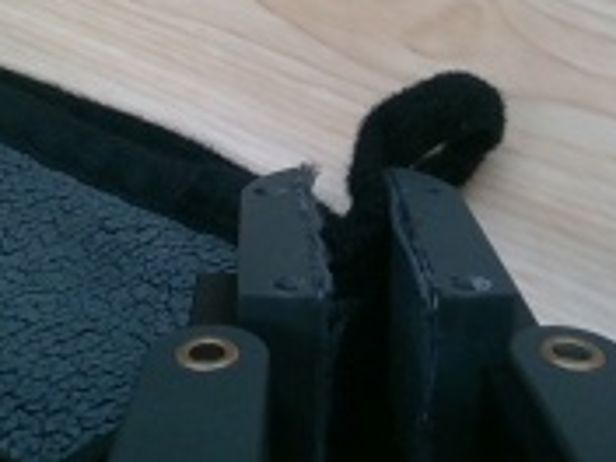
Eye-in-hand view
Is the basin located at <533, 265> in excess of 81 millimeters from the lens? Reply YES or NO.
I can't tell, because I don't see any basin.
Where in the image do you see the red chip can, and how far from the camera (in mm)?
I can't find the red chip can in this picture.
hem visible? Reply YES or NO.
YES
